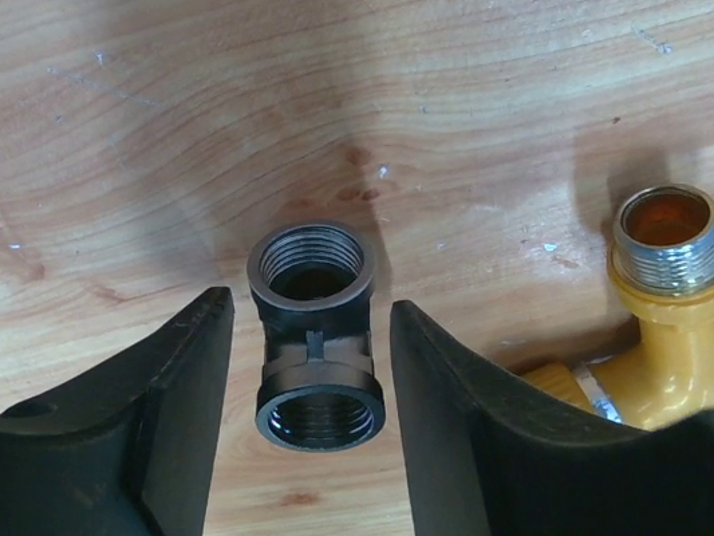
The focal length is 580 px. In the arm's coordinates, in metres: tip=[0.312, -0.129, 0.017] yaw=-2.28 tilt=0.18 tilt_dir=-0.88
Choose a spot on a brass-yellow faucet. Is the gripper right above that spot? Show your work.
Brass-yellow faucet: at (675, 308)
Going straight down, the gripper lands at: (310, 305)
Offset right in the image ≈ 0.079 m
Offset up in the image ≈ 0.019 m
Image right, in the arm's axes = (cos(yaw), sin(yaw)) = (cos(-2.28), sin(-2.28)) = (-0.651, -0.759)
Image up, in the arm's axes = (-sin(yaw), cos(yaw)) = (0.759, -0.651)
Move = offset right × image right + offset up × image up = 0.079 × (-0.651, -0.759) + 0.019 × (0.759, -0.651) = (-0.037, -0.072) m
Target = tip + move = (0.312, -0.129) + (-0.037, -0.072) = (0.275, -0.201) m
Length of the move = √((-0.037)² + (-0.072)²) = 0.081 m
Lined up (within 0.02 m)? 0.081 ≥ 0.02, so no
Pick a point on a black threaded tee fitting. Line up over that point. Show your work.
Black threaded tee fitting: at (318, 349)
Going straight down, the gripper lands at: (310, 305)
Offset right in the image ≈ 0.001 m
Offset up in the image ≈ 0.022 m (measured in the arm's xy plane; from this camera angle, the point appears below the landing spot)
Image right, in the arm's axes = (cos(yaw), sin(yaw)) = (cos(-2.28), sin(-2.28)) = (-0.651, -0.759)
Image up, in the arm's axes = (-sin(yaw), cos(yaw)) = (0.759, -0.651)
Move = offset right × image right + offset up × image up = 0.001 × (-0.651, -0.759) + 0.022 × (0.759, -0.651) = (0.016, -0.015) m
Target = tip + move = (0.312, -0.129) + (0.016, -0.015) = (0.328, -0.144) m
Length of the move = √(0.016² + (-0.015)²) = 0.022 m
Lined up before the move (within 0.02 m)? 0.022 ≥ 0.02, so no
